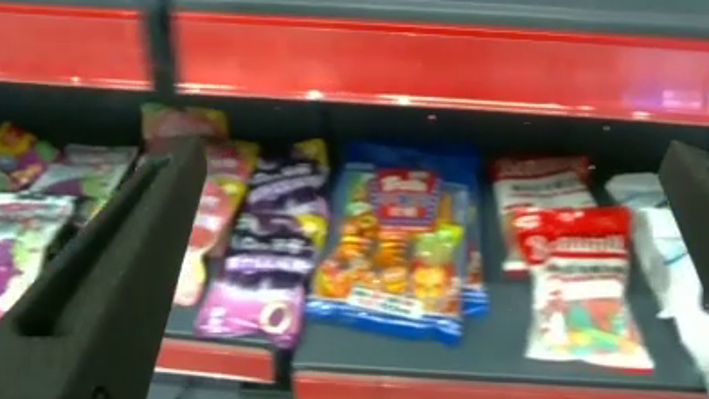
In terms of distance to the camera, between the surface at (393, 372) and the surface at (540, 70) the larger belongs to the surface at (393, 372).
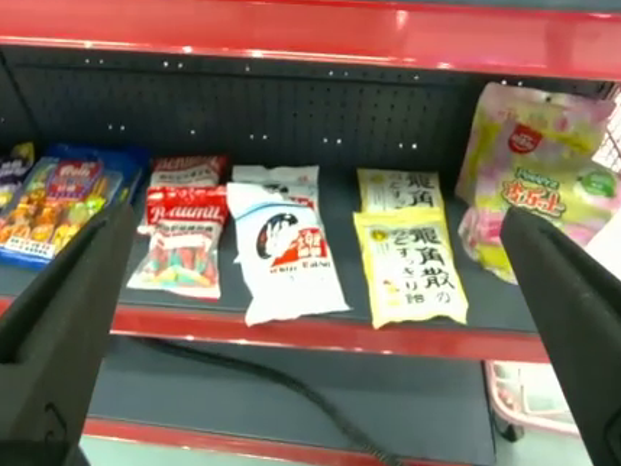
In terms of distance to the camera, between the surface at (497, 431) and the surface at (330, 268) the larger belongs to the surface at (497, 431).
